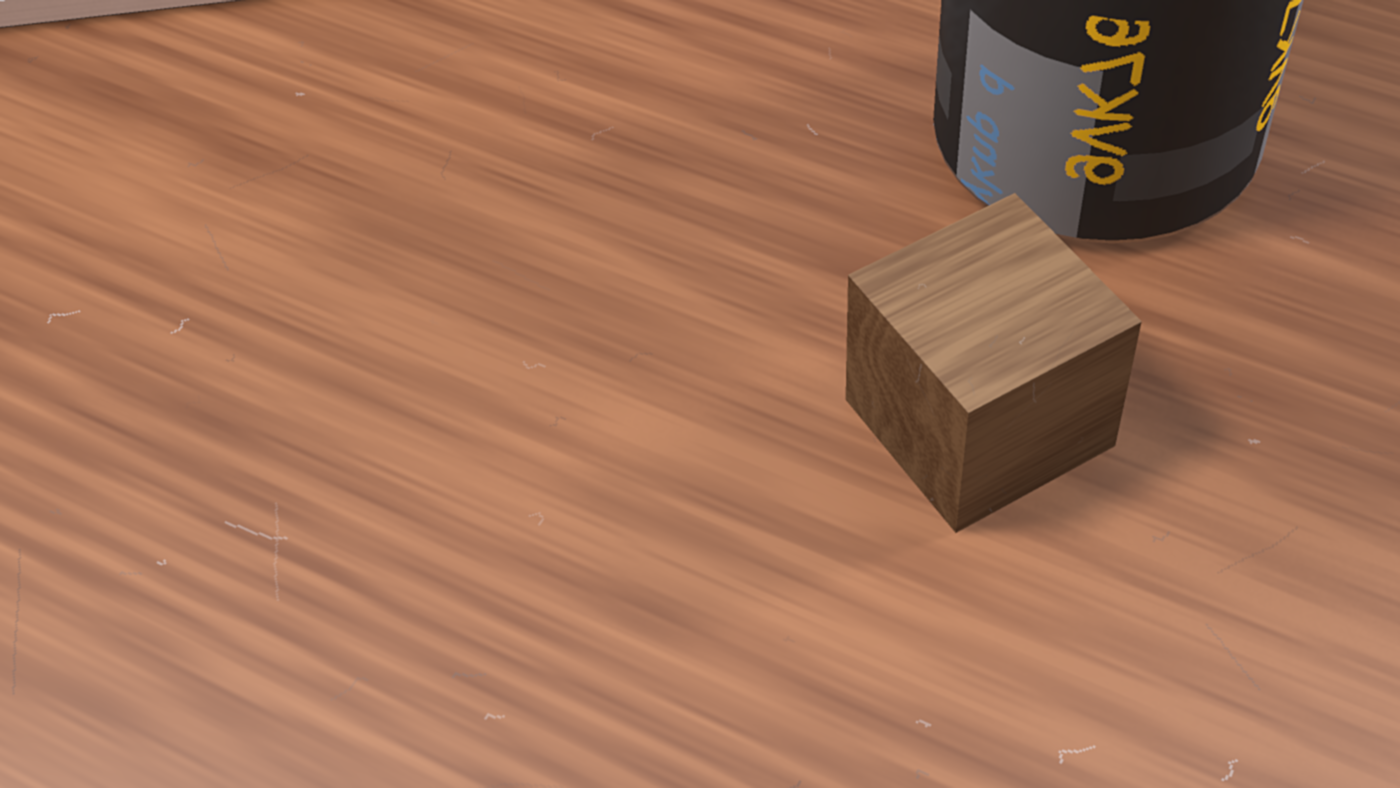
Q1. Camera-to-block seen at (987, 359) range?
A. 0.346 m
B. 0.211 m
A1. A. 0.346 m

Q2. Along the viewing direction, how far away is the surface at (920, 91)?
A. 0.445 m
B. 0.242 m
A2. A. 0.445 m

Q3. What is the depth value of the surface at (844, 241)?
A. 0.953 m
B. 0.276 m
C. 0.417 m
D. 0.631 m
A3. C. 0.417 m

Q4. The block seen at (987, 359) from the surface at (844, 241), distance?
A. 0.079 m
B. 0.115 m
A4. A. 0.079 m

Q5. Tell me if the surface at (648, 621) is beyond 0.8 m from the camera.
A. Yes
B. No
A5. B. No

